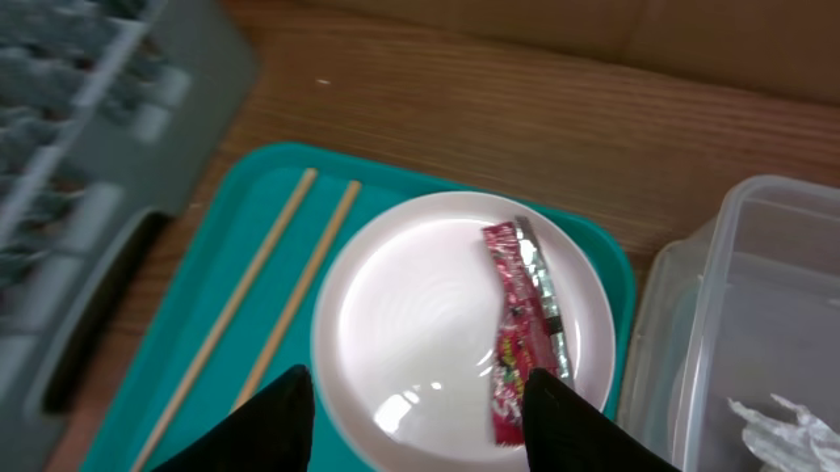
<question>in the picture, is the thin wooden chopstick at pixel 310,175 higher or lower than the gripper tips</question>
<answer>higher</answer>
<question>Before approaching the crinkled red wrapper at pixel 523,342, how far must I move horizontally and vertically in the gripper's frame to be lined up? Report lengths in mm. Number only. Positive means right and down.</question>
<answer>[65, 98]</answer>
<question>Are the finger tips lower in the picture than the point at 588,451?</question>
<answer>no</answer>
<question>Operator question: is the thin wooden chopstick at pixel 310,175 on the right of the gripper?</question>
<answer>no</answer>
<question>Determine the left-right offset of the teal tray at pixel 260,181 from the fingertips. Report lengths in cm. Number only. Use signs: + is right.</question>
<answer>-12.4</answer>
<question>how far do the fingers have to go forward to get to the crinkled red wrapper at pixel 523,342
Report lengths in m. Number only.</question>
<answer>0.139</answer>
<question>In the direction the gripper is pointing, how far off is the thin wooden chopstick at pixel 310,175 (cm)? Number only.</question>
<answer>24.5</answer>
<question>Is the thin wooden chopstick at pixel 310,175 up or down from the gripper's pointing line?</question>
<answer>down</answer>
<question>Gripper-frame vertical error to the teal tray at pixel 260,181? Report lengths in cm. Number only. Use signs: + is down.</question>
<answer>2.9</answer>
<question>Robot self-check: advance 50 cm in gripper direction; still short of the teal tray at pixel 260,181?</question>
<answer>no</answer>
